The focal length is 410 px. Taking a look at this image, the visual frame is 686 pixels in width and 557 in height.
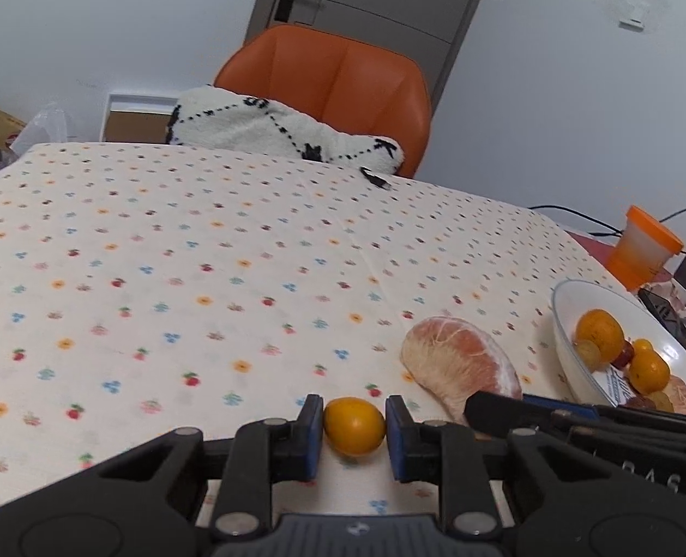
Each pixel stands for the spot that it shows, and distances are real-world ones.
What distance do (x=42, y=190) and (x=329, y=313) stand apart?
9.96 inches

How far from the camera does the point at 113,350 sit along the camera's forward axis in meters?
0.17

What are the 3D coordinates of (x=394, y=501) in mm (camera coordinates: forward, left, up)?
(148, -21, -91)

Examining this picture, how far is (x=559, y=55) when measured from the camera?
3.468 ft

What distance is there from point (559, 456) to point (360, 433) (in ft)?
0.25

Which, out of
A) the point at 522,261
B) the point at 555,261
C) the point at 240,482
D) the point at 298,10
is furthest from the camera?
the point at 298,10

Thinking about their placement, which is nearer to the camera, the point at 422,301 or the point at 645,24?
the point at 422,301

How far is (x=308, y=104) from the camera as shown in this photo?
84.9 centimetres

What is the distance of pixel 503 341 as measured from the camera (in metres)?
0.27

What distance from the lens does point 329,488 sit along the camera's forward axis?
14.6 centimetres

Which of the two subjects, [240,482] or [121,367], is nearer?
[240,482]

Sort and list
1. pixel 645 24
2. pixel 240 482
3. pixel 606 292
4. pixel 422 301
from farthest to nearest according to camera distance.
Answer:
pixel 645 24 > pixel 606 292 > pixel 422 301 > pixel 240 482

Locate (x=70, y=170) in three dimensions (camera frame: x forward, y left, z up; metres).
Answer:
(0.293, 0.242, 0.101)

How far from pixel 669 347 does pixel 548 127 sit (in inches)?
42.01

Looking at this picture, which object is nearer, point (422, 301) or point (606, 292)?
point (422, 301)

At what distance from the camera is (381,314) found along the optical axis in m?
0.25

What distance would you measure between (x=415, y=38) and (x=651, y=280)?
4.759 ft

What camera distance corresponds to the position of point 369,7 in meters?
1.35

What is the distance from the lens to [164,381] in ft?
0.54

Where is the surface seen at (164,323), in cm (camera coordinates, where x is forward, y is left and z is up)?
(19.1, 9.1, -2.2)

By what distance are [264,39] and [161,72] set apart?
77.3 cm

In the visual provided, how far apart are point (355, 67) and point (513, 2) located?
970 mm

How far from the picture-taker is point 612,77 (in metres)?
0.88
